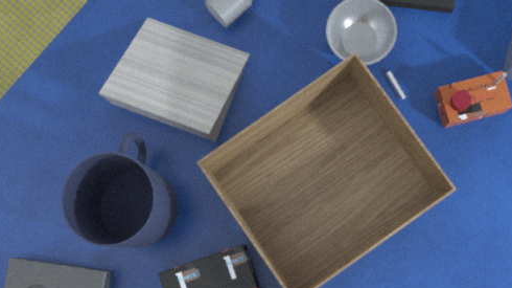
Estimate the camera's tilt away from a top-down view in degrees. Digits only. 11
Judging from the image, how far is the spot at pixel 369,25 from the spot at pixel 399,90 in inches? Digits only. 4
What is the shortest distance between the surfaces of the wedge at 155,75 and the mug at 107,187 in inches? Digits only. 1
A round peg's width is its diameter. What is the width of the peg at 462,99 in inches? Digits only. 1
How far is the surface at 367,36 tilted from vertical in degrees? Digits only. 90
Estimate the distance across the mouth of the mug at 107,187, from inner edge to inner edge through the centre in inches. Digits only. 4
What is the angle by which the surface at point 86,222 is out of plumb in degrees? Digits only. 0
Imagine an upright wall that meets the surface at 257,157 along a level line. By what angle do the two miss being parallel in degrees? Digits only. 90
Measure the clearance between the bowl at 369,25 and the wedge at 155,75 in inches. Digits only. 4
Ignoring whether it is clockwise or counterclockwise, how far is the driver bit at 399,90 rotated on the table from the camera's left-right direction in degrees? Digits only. 61
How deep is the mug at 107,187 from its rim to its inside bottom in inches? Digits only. 5
